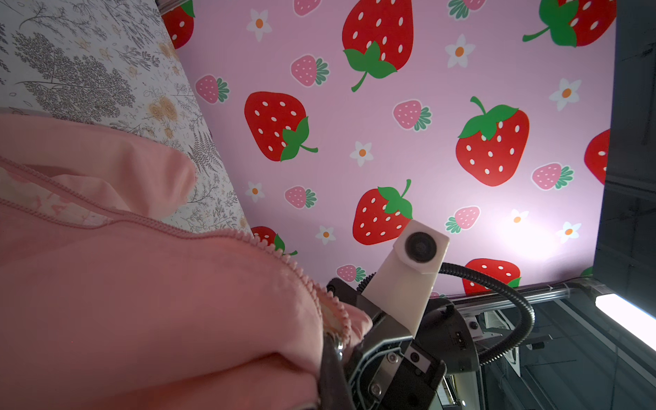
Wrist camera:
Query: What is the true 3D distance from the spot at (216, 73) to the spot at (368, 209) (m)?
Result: 0.547
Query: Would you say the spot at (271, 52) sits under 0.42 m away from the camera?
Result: no
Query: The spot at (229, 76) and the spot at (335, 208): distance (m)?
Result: 0.445
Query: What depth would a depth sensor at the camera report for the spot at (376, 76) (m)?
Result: 0.597
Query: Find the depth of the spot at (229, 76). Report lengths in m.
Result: 0.623
